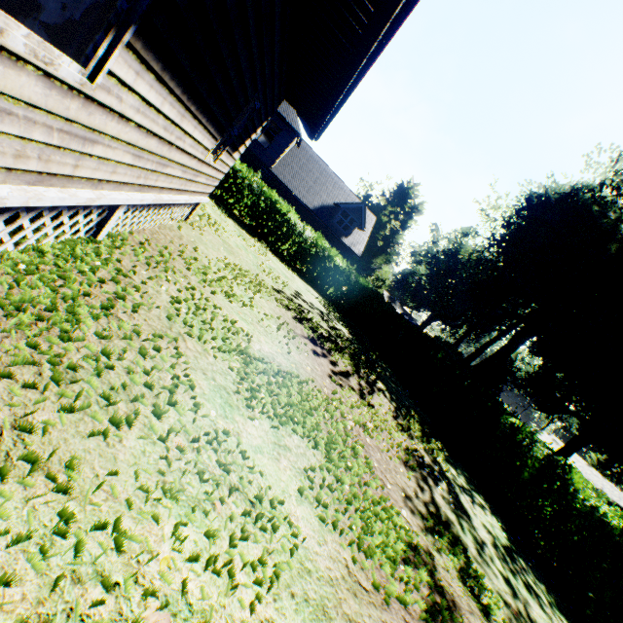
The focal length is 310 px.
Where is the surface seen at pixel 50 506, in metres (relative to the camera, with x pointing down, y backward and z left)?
(1.11, -1.77, 1.48)

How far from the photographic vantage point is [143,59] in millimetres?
2547

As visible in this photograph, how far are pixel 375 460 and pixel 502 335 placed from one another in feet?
103

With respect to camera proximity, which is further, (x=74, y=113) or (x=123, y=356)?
(x=123, y=356)

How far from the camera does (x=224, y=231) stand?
11906mm

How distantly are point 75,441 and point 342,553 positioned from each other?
267cm

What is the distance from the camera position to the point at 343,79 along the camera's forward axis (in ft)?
15.7

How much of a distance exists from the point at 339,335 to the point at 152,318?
8219mm

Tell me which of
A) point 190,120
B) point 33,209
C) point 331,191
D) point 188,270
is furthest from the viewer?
point 331,191

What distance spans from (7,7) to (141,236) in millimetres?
6849

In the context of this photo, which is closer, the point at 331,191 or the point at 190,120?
the point at 190,120

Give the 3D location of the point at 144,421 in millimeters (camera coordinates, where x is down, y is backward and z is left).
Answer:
(955, -2693, 1443)

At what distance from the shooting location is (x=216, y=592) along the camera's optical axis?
2.08 m

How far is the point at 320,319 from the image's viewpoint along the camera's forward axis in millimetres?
11680

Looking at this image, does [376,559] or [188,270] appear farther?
[188,270]

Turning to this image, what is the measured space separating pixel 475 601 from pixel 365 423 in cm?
286

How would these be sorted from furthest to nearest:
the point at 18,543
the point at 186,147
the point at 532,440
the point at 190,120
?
the point at 532,440 > the point at 186,147 > the point at 190,120 > the point at 18,543

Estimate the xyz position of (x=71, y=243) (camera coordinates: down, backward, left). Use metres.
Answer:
(-0.84, -3.88, 2.99)

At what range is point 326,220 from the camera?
2698 centimetres

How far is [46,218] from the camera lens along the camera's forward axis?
3.14 m

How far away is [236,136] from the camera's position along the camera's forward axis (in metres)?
6.82

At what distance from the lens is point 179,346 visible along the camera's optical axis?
395 cm

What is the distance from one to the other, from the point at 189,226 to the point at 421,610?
9323 millimetres
